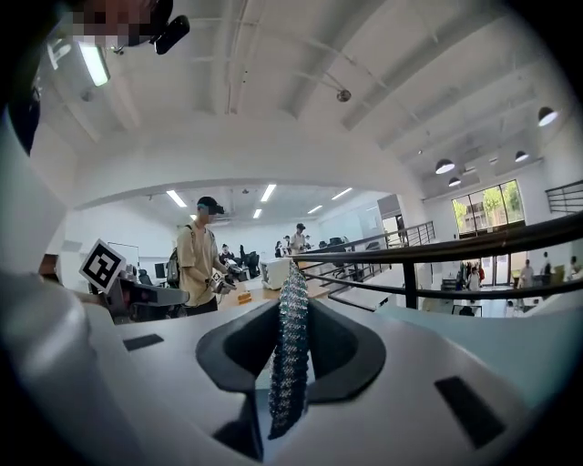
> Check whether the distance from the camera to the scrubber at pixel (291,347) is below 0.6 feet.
yes
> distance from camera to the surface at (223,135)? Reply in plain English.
The surface at (223,135) has a depth from the camera of 5.7 feet.
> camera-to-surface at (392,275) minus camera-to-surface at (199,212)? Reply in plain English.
The front-to-back separation from the surface at (199,212) back to the surface at (392,275) is 5.3 feet.
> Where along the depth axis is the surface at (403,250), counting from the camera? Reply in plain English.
From the lens, the surface at (403,250) is about 2.0 feet away.
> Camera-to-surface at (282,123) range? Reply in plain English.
In this image, the depth of the surface at (282,123) is roughly 7.2 feet.
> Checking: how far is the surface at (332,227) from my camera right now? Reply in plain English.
The camera depth at the surface at (332,227) is 20.7 feet.
